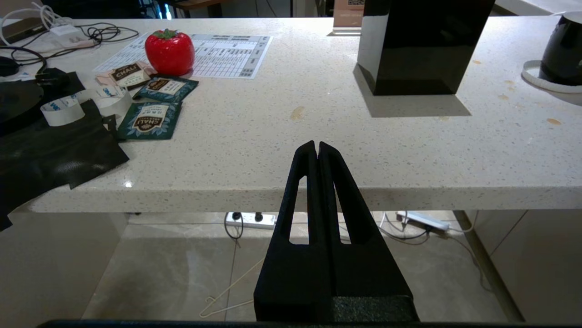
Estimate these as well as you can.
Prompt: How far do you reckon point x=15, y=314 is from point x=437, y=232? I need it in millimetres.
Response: 1474 mm

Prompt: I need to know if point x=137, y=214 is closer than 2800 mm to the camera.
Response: yes

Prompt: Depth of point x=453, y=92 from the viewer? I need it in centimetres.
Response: 46.6 cm

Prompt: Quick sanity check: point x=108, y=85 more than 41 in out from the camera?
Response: no

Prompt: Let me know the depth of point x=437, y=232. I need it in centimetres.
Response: 128.5 cm

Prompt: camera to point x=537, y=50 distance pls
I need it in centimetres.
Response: 59.9 cm

